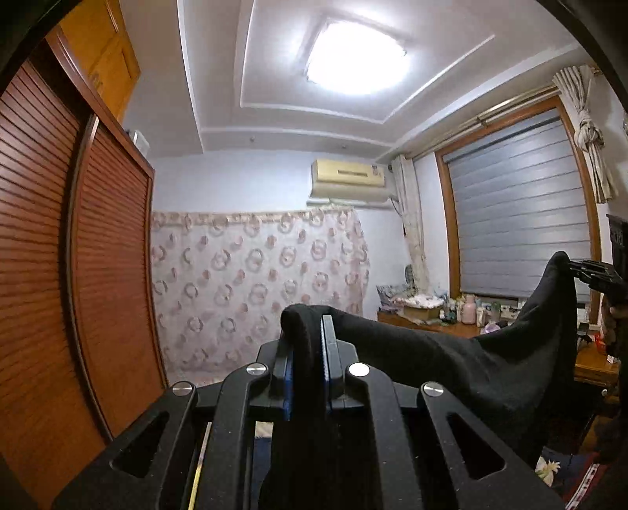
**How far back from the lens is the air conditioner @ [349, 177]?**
235 cm

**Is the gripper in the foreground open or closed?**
The gripper is closed on the black cloth.

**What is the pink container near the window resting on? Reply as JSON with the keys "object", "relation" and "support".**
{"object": "pink container", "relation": "on", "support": "desk"}

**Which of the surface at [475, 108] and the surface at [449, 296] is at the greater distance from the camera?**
the surface at [449, 296]

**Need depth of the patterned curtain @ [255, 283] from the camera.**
217 cm

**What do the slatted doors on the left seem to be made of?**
Reddish-brown wood

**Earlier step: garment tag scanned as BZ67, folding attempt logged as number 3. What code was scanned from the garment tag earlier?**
The garment tag was scanned as BZ67.

